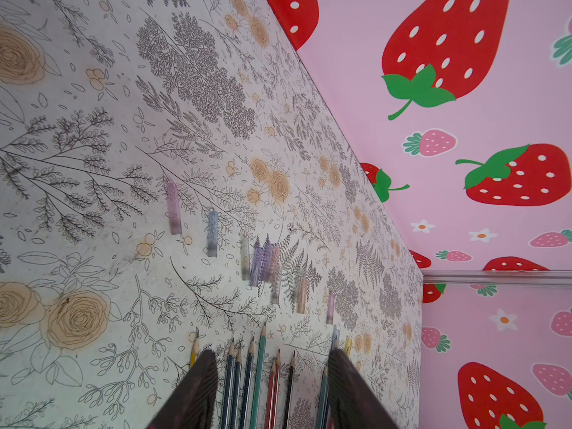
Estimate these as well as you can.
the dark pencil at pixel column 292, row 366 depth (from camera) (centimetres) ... 33
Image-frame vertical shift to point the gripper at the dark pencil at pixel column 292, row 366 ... down
